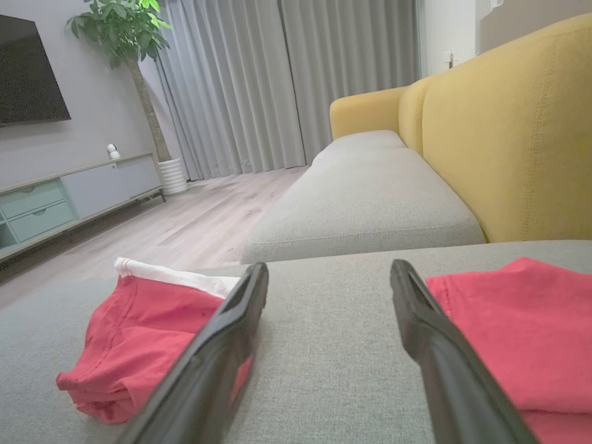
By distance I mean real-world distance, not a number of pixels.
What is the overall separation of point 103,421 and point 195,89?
4.268m

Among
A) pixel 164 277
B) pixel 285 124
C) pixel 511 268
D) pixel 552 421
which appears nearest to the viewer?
pixel 552 421

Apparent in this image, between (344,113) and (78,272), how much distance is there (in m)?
2.381

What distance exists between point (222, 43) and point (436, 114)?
3338 millimetres

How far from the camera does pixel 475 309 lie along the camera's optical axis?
24.1 cm

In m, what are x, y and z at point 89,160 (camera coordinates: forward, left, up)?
(2.936, 1.858, 0.555)

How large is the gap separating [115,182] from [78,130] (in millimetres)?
660

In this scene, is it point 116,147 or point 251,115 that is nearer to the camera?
point 116,147

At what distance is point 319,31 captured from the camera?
346.9 centimetres

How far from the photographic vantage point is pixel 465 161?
779mm

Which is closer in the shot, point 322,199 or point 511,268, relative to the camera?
point 511,268

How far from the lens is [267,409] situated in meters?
0.228

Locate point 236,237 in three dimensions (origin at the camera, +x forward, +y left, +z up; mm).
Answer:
(1810, 344, -94)

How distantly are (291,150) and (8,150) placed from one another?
2.638m

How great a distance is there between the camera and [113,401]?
24.3 centimetres

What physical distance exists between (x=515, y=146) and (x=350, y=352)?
1.607 ft

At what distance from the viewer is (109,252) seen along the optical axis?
201.6 cm

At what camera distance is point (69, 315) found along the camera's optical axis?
0.460m

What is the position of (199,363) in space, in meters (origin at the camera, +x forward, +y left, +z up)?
(0.070, 0.022, -0.033)

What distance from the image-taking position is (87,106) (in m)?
2.979

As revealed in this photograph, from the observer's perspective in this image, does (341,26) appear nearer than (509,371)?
No

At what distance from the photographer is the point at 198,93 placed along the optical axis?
3.987m

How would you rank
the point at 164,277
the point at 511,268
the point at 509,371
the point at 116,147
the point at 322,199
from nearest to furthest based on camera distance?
the point at 509,371 < the point at 511,268 < the point at 164,277 < the point at 322,199 < the point at 116,147
